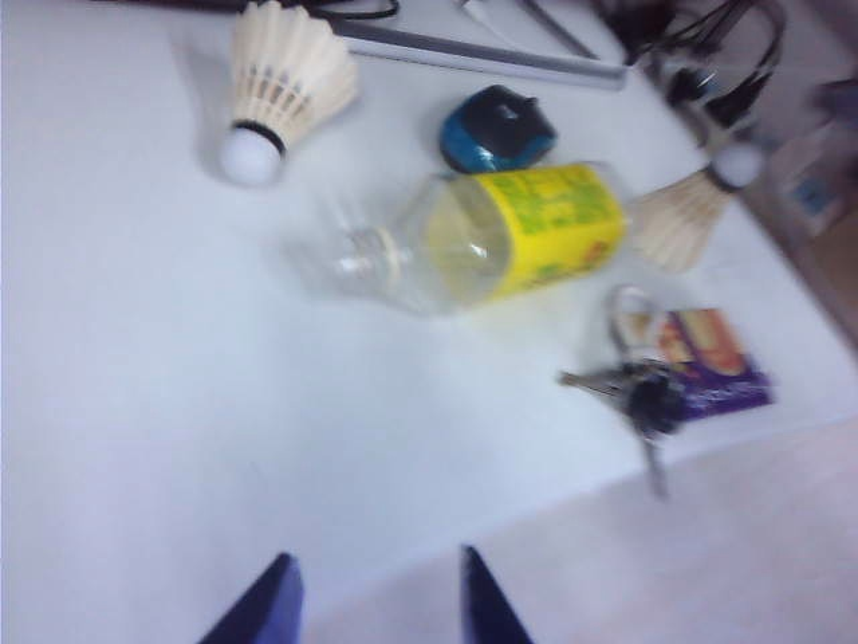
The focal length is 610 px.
how should u move the fingers to reach the mouse seen at (499, 130) (side, height, depth)
Answer in centimeters. Just the number. Positive means right and up and forward.
=> 4.1, 0.5, 30.2
The bottle seen at (477, 238): how far in front of the fingers, along the direction the hand points in centimeters? Just the number.
=> 19.3
Is the closest approach of the TCP's axis to the bottle seen at (477, 238) within 5 centimetres?
=> yes
